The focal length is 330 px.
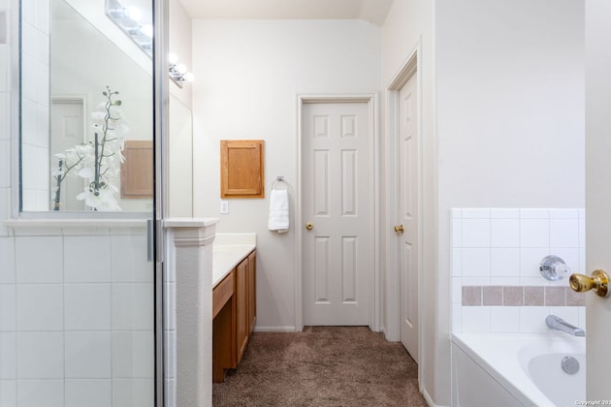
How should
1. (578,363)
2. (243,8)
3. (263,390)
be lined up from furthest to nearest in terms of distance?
(243,8) > (263,390) > (578,363)

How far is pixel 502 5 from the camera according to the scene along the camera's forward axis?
1.68m

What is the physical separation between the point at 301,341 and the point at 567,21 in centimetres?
261

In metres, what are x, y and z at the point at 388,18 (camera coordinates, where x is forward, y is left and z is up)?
(2.67, -0.67, 1.49)

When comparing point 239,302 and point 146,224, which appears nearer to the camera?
point 146,224

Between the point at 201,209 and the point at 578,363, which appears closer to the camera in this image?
the point at 578,363

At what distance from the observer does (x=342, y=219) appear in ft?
9.69

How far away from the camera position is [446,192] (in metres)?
1.69

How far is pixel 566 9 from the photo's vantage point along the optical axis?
1696 millimetres

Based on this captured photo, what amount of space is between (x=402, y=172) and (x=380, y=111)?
24.6 inches

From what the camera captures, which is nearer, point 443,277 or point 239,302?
point 443,277

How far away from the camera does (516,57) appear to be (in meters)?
1.69

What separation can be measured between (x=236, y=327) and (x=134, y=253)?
1.19 m

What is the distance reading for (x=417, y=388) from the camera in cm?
196

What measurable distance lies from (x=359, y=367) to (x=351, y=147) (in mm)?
1761

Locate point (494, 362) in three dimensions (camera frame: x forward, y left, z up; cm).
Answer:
(136, -78, -66)

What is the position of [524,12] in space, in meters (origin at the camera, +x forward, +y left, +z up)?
(1.68, -1.11, 0.97)

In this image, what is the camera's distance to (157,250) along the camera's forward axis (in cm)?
106

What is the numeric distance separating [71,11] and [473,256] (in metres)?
1.89

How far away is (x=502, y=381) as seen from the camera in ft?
4.10

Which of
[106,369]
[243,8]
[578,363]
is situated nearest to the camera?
[106,369]

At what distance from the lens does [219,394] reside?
1886mm

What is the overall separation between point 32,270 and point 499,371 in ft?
5.35
